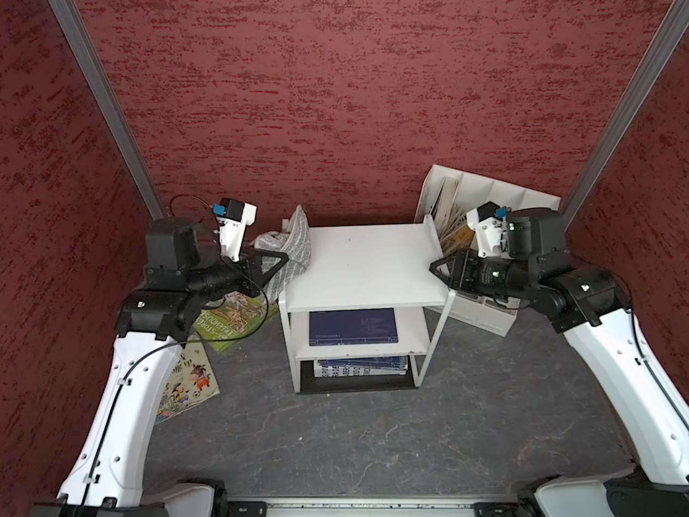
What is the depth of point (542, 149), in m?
1.015
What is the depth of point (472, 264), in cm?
60.0
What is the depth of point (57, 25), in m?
0.766
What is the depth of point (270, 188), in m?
1.112
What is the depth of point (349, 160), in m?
1.039
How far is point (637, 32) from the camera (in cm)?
80.9
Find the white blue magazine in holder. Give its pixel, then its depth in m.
(440, 185), 1.038 m
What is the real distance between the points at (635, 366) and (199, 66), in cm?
94.9
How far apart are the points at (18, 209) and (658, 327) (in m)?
1.267
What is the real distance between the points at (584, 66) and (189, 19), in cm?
84.3
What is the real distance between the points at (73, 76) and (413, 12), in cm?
70.9
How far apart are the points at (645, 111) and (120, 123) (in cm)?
121.1
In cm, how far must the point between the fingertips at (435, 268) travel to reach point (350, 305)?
17.0
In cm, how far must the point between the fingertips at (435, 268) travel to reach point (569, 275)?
24.9
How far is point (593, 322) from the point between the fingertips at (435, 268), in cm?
29.1
